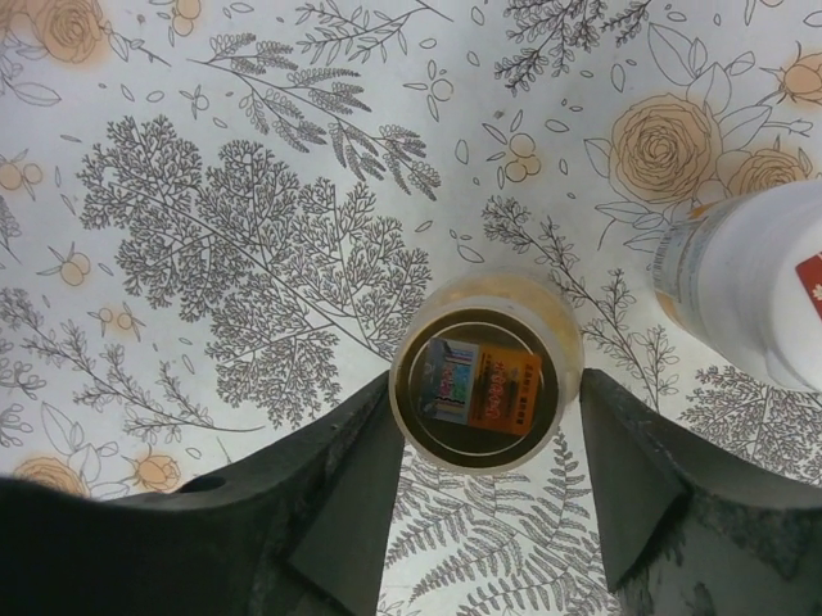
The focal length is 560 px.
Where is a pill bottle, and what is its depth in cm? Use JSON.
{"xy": [484, 375], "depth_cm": 12.1}
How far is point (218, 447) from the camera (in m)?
0.236
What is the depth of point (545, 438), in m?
0.121
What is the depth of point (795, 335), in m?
0.103
